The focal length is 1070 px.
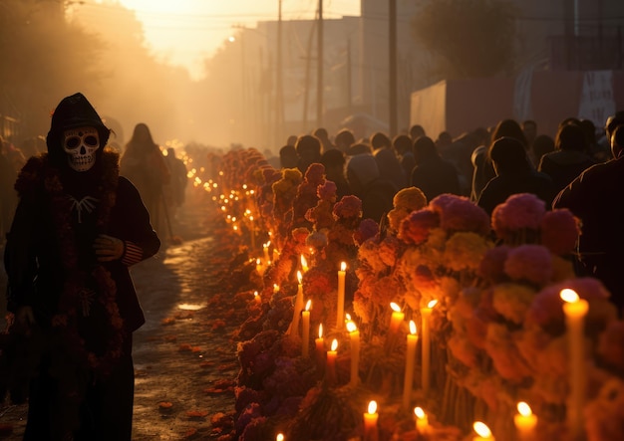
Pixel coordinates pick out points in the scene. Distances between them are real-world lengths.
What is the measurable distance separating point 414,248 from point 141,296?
360 inches

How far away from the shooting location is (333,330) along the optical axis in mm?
6676

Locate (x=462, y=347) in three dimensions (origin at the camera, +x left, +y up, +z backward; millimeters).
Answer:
(-573, -488, -4098)

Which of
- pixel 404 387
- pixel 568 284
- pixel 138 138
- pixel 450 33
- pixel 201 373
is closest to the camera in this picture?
pixel 568 284

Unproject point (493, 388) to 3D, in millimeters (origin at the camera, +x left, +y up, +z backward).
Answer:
(-682, -632, -4020)

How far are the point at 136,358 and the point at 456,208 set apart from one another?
18.0 feet

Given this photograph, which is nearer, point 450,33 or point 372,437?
point 372,437

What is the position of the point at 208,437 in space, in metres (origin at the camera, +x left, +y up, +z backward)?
(0.66, -1.39, -6.86)

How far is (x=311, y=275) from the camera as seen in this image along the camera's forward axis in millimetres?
7309

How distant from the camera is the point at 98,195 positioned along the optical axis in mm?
5211

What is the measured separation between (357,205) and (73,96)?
8.54 ft

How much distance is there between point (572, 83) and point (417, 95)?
11.0 meters

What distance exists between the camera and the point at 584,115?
3672 cm

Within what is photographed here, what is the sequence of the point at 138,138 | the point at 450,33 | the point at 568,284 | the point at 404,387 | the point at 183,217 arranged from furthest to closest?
the point at 450,33 > the point at 183,217 > the point at 138,138 > the point at 404,387 > the point at 568,284

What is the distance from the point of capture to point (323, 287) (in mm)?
7215

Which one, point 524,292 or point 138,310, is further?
point 138,310

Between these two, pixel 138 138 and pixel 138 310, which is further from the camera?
pixel 138 138

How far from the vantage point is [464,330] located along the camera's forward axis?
13.6 ft

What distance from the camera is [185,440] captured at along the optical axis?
6828 millimetres

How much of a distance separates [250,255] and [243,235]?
4.19 m

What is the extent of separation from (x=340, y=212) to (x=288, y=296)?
1.37 meters

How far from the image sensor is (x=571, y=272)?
151 inches

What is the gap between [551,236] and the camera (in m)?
4.10
